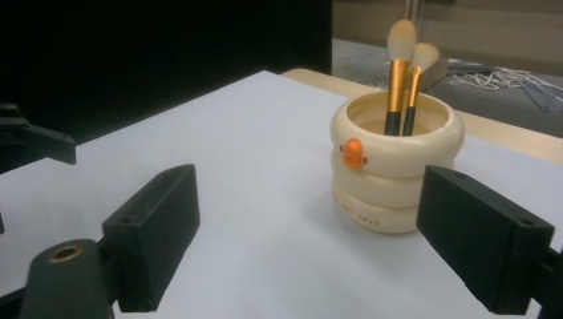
How far into the scene is the cream ringed cup at (392, 166), counting from the camera?
A) 204mm
B) 346mm
A)
How far into the scene is pixel (263, 209), counting from the camera?
A) 137mm
B) 296mm
B)
How far into the scene is pixel (425, 269), counting from the camera?
A) 224mm
B) 118mm
A)
How far into the scene is pixel (498, 162), counting from the camera?
A) 133mm
B) 314mm
C) 87mm
D) 204mm
B)
How far into the scene is pixel (162, 206), counting from the camera?
A) 37mm
B) 74mm
B)
How far into the scene is pixel (162, 28), counting from the camera?
A) 2777mm
B) 5345mm
C) 1443mm
D) 750mm
D)
Estimate how far pixel (318, 29) lies from the cream ringed cup at (392, 166) in the physical scene.
A) 1244mm
B) 763mm
A)
